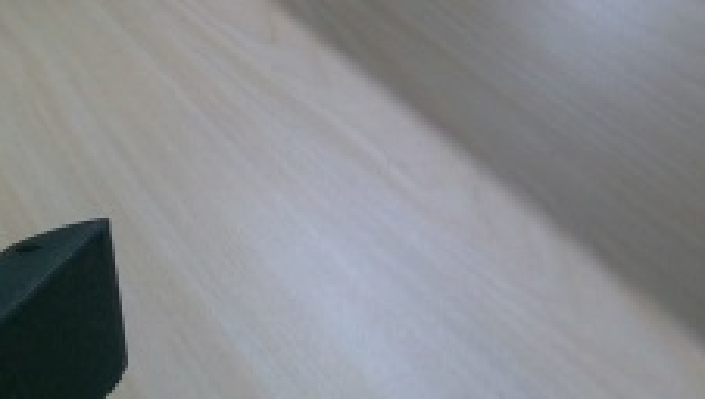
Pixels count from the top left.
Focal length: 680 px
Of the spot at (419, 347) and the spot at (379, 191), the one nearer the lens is the spot at (419, 347).
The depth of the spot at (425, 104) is 0.281 meters.
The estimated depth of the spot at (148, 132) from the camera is 0.284 meters.
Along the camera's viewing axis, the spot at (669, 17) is 0.304 meters out.
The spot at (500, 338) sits 0.215 meters from the camera.
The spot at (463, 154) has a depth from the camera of 0.263 meters.
